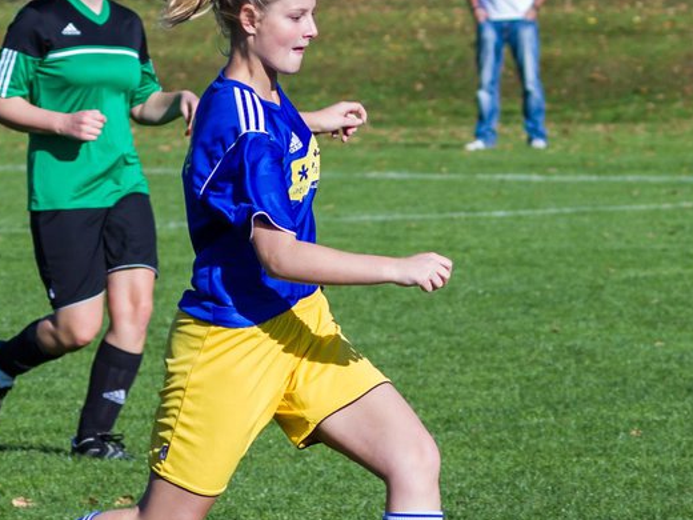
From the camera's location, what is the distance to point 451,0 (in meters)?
75.0

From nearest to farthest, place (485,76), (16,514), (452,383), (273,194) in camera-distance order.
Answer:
(273,194) → (16,514) → (452,383) → (485,76)

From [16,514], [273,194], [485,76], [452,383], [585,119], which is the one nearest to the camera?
[273,194]

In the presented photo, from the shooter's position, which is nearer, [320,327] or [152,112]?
[320,327]

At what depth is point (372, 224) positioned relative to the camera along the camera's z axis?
3358cm

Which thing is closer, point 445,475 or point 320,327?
point 320,327

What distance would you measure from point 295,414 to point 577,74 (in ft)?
157

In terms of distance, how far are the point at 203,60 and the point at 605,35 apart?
234 inches

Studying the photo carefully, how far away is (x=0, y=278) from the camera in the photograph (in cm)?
2849

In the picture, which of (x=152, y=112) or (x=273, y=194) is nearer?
(x=273, y=194)

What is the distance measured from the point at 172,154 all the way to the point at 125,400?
30466 millimetres

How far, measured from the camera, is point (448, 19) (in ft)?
226

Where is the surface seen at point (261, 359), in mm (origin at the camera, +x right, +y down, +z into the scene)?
(-198, 232, 10513)

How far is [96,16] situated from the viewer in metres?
17.8

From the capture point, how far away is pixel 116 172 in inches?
701

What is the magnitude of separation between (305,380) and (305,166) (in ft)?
1.69

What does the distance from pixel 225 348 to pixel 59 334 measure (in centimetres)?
728

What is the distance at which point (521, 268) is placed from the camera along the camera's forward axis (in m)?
28.1

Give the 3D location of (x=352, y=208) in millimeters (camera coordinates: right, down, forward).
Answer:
(48, -412, 36202)

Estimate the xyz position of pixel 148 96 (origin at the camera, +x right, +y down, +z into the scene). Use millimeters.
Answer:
(-788, -650, 17927)

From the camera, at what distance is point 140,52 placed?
18146 millimetres

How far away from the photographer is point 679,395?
19.4 m

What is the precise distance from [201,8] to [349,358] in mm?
932
